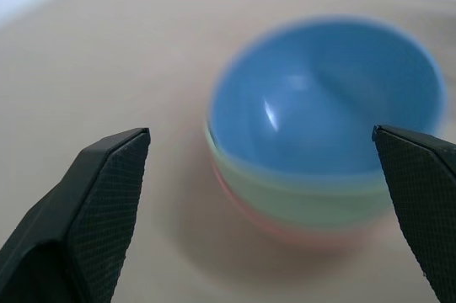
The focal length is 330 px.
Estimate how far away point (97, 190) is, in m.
0.066
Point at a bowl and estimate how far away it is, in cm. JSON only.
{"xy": [297, 103], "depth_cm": 25.3}
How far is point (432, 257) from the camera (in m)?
0.073
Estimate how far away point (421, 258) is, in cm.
7.7
